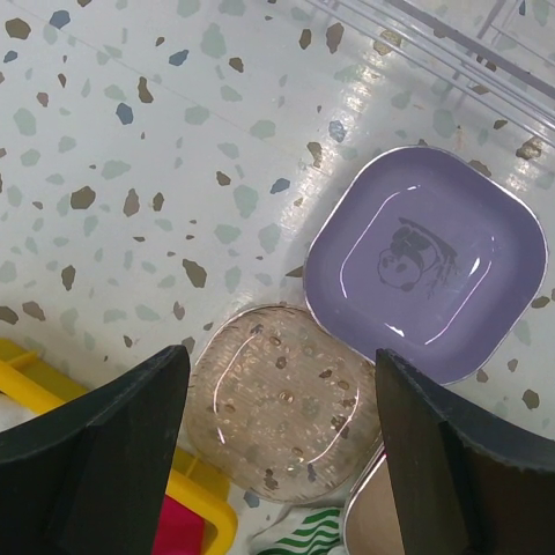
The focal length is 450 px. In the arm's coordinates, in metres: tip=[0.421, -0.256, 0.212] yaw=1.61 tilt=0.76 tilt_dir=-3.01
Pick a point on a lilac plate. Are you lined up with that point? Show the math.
Lilac plate: at (426, 265)
Spot straight below the gripper: (311, 296)
Offset right in the image ≈ 0.083 m
Offset up in the image ≈ 0.020 m
Image right, in the arm's axes = (cos(yaw), sin(yaw)) = (cos(1.61), sin(1.61)) = (-0.039, 0.999)
Image up, in the arm's axes = (-sin(yaw), cos(yaw)) = (-0.999, -0.039)
Move = offset right * image right + offset up * image up = 0.083 * (-0.039, 0.999) + 0.020 * (-0.999, -0.039) = (-0.023, 0.082) m
Goal = tip + move = (0.421, -0.256) + (-0.023, 0.082) = (0.398, -0.174) m
Length of the move = sqrt((-0.023)^2 + 0.082^2) = 0.085 m
Lined up (within 0.02 m)? 0.085 >= 0.02, so no
